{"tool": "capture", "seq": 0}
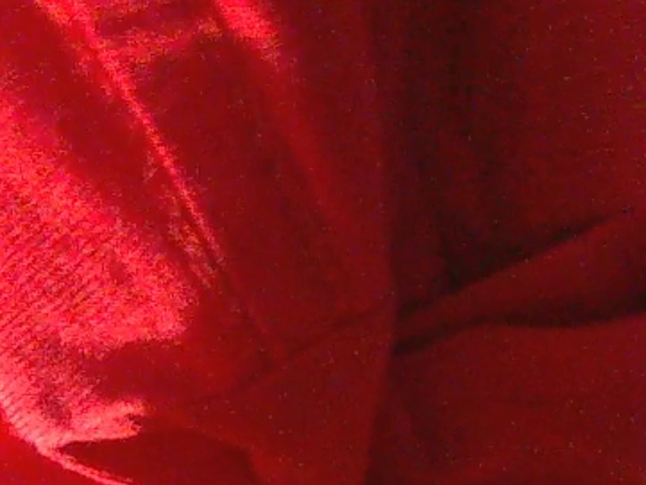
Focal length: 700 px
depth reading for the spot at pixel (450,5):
8.5 centimeters
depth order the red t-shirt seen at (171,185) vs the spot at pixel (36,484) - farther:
the spot at pixel (36,484)
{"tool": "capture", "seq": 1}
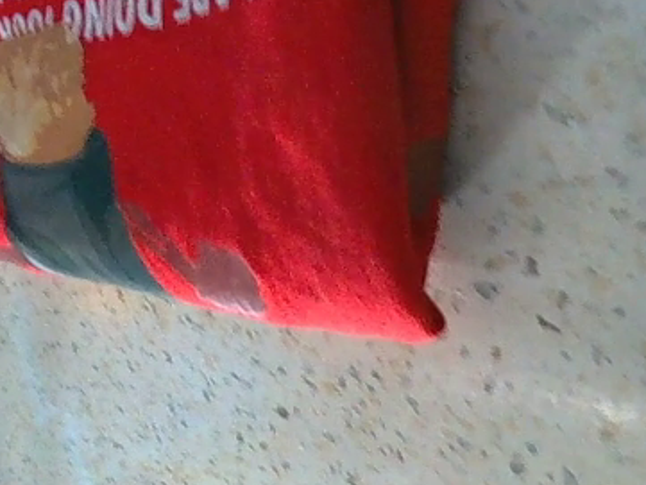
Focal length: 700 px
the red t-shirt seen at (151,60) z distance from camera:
13.3 centimeters
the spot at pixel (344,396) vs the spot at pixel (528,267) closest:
the spot at pixel (528,267)
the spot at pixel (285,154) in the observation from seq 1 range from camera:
11.0 centimeters
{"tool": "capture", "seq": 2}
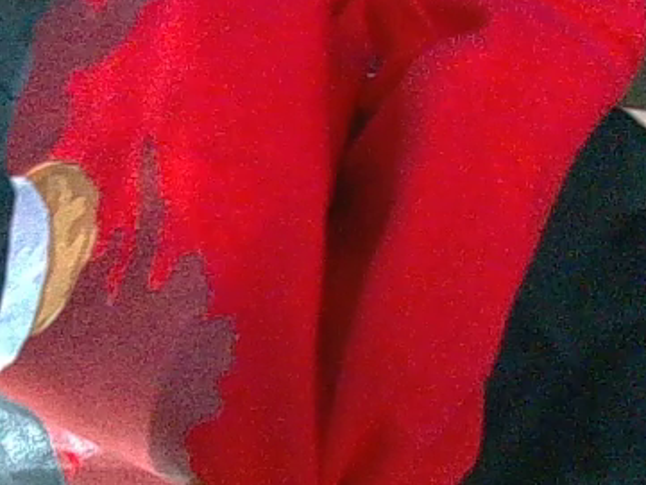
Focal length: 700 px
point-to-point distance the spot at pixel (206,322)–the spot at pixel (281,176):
1.8 centimeters
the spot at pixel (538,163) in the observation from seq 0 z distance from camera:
8.7 centimeters
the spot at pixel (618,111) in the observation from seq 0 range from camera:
8.5 centimeters
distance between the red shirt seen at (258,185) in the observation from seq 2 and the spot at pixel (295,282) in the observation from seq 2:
1.1 centimeters
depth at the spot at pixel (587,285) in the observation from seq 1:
10.9 centimeters
